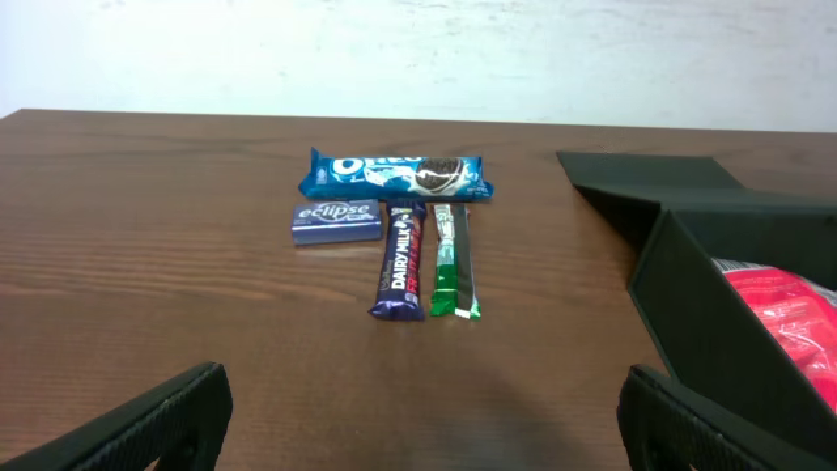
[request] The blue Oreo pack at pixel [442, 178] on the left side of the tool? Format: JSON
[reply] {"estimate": false}
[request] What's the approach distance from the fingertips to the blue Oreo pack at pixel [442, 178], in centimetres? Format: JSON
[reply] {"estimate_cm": 32}
